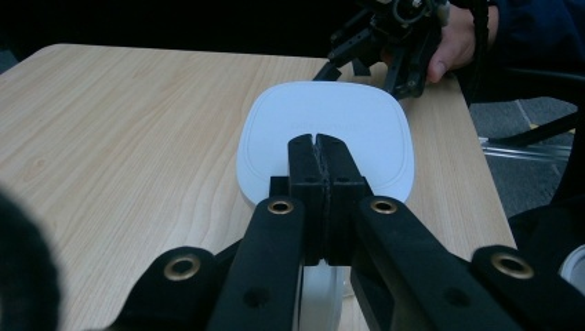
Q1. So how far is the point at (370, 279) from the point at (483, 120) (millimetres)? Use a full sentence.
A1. A straight line from the point at (370, 279) to the point at (483, 120) would be 1598 mm long.

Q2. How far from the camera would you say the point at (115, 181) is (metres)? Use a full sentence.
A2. Measured from the camera, the point at (115, 181) is 0.265 m away.

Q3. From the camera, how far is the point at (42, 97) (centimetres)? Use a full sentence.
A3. From where the picture was taken, the point at (42, 97) is about 36.2 cm away.

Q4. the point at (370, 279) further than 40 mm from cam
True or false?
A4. True.

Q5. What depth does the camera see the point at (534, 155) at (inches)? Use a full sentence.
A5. The estimated depth of the point at (534, 155) from the camera is 48.1 in.

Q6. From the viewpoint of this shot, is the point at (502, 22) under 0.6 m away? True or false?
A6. True.

